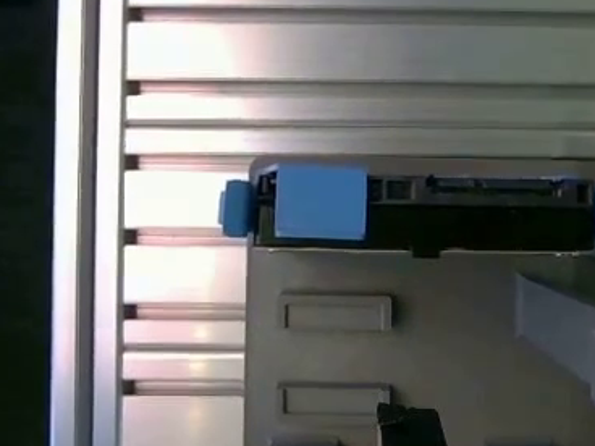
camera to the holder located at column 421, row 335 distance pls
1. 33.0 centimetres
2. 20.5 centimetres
1
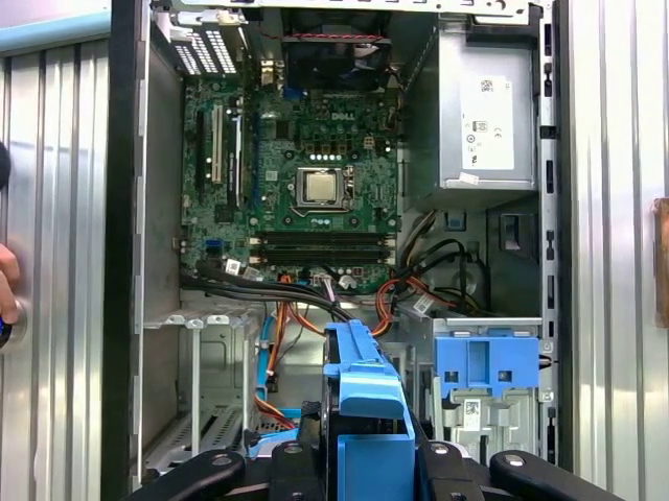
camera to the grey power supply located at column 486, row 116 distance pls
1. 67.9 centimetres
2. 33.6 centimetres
2
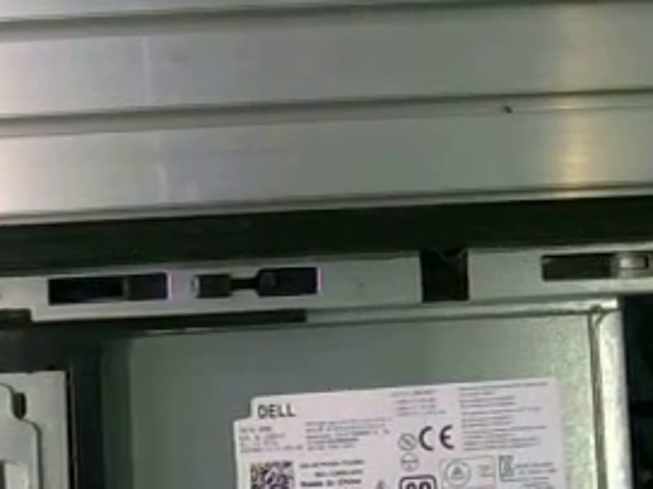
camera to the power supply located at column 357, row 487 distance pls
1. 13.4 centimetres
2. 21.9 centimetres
2
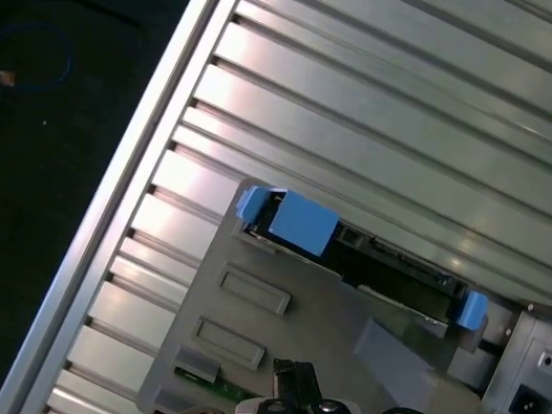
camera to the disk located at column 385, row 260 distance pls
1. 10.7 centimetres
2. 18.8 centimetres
2
